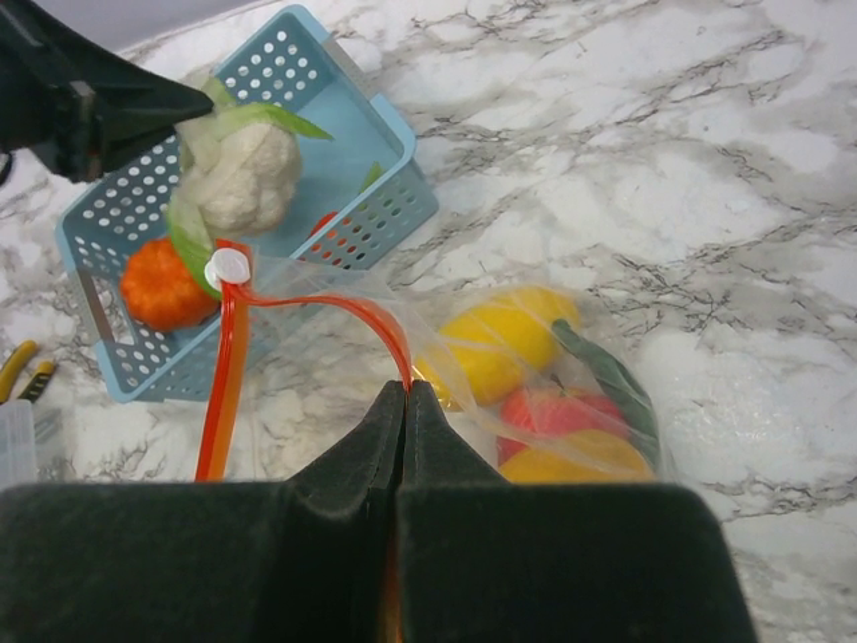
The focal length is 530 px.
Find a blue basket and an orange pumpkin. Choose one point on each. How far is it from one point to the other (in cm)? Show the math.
Blue basket: at (289, 66), depth ≈ 47.1 cm
Orange pumpkin: at (162, 295), depth ≈ 43.5 cm
Offset in the image plane ≈ 23.0 cm
Depth offset = 47.1 - 43.5 = 3.6 cm
Total distance = √(offset in the image plane² + depth offset²) = √(23.0² + 3.6²) = 23.3 cm
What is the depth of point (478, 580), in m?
0.030
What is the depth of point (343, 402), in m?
0.417
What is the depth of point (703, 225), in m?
0.356
